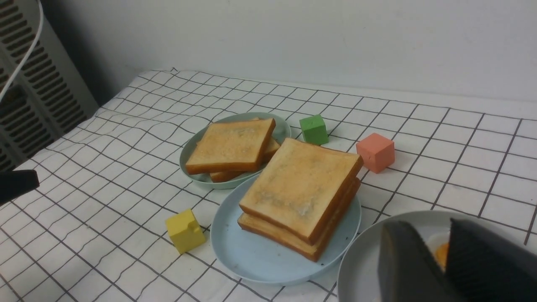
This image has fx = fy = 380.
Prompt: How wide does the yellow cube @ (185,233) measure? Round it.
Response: 4 cm

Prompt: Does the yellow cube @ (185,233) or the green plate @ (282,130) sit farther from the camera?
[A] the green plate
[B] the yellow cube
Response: A

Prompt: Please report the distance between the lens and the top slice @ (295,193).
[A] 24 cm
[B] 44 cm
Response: B

